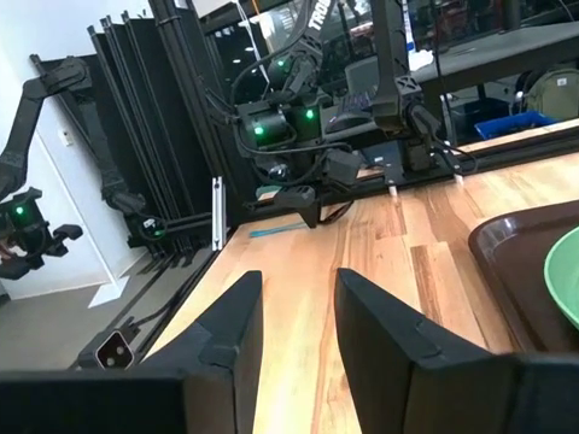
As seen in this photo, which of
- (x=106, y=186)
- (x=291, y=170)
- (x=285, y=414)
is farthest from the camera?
(x=106, y=186)

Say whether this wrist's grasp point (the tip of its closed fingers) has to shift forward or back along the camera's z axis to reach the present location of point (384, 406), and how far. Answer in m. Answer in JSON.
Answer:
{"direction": "back", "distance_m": 0.037}

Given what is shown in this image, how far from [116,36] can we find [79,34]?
40.1 cm

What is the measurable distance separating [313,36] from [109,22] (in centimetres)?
242.1

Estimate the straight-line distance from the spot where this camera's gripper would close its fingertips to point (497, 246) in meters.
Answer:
0.416

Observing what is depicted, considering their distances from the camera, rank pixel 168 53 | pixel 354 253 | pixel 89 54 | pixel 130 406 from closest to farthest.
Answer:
pixel 130 406 → pixel 354 253 → pixel 168 53 → pixel 89 54

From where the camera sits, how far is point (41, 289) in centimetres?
300.3

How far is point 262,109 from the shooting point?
0.556 metres

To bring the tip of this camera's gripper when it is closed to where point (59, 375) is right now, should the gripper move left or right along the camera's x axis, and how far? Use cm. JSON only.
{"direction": "left", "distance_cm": 2.2}

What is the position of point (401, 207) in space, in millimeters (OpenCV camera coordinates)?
(179, -15, 651)

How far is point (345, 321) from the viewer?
0.091 metres

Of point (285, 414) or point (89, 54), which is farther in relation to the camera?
point (89, 54)

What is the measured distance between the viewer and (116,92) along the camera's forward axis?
2.558 meters

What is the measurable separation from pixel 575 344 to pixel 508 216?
0.656ft

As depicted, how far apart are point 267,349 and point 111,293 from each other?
2.766 meters

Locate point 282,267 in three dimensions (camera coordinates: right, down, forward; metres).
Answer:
(-0.011, 0.073, 0.575)

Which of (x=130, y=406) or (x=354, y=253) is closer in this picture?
(x=130, y=406)

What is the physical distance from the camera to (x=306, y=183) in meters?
0.638

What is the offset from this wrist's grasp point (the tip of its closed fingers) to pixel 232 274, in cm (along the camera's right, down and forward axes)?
(-9.1, 7.0, 49.4)

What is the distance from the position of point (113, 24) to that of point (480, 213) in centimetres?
262.7

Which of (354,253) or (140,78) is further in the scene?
(140,78)

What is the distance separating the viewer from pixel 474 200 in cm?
59.6

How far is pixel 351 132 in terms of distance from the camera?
103.5 cm

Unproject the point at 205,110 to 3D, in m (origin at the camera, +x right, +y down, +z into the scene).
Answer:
(-0.159, -0.201, 0.725)

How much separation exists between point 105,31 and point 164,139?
77.0cm

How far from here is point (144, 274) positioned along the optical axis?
2.989 meters

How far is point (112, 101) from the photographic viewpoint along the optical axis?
2.583 metres
